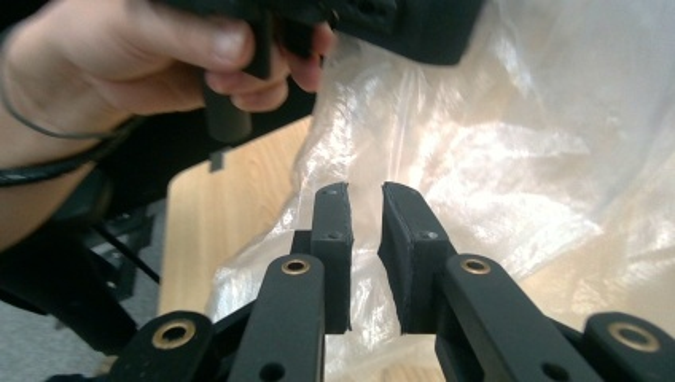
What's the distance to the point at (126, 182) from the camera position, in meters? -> About 1.376 meters
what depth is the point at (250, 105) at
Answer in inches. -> About 7.2 inches
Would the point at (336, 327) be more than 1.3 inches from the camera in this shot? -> Yep
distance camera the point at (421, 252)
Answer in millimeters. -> About 74 millimeters
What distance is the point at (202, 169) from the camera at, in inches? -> About 19.5 inches
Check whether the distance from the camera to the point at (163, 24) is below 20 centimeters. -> Yep
